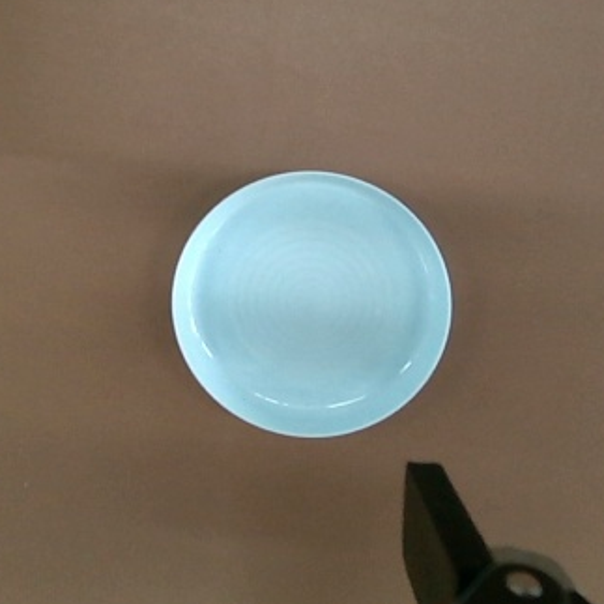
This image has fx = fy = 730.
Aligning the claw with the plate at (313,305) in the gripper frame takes 59 mm right and 40 mm down.
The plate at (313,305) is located 337 mm from the end effector's fingertips.
